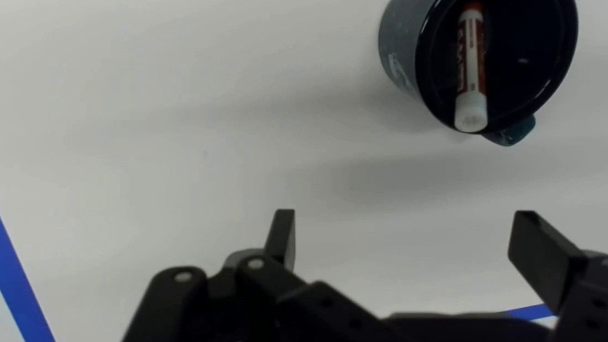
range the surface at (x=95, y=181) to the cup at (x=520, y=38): 33.0cm
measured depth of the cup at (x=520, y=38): 26.1cm
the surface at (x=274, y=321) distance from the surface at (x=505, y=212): 36.9cm
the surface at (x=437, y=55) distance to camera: 27.4cm
